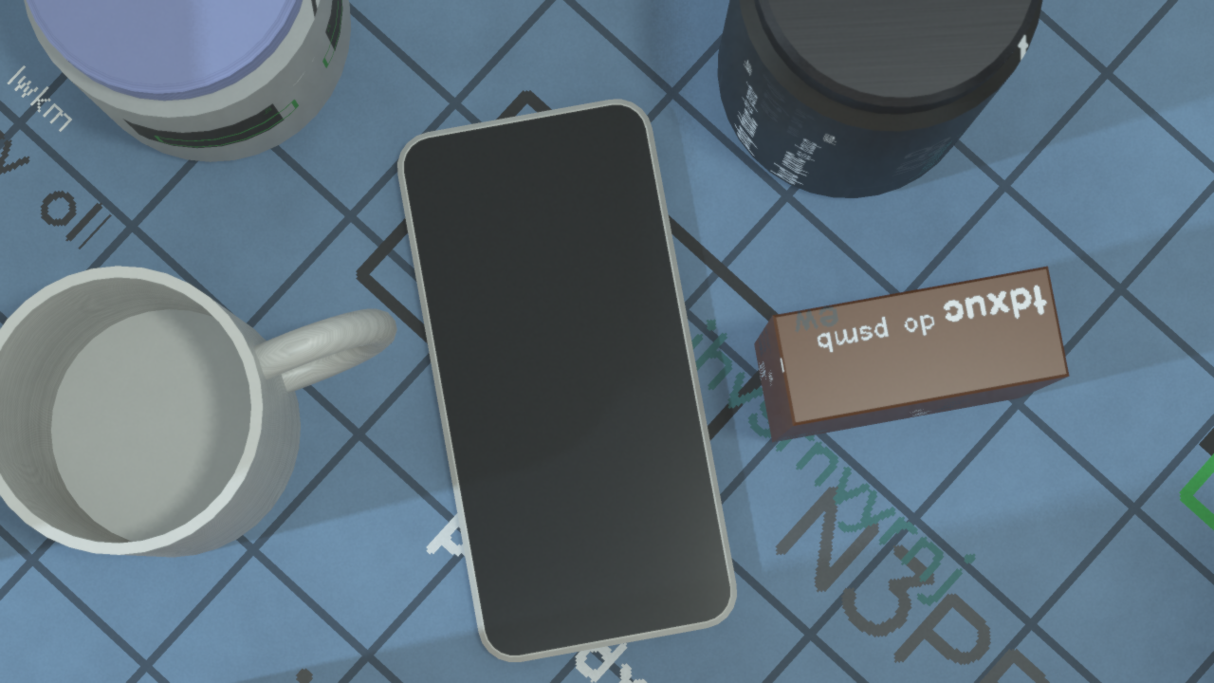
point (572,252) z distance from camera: 32 inches
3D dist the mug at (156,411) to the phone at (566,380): 5 inches
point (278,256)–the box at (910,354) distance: 8 inches
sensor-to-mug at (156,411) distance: 32 inches
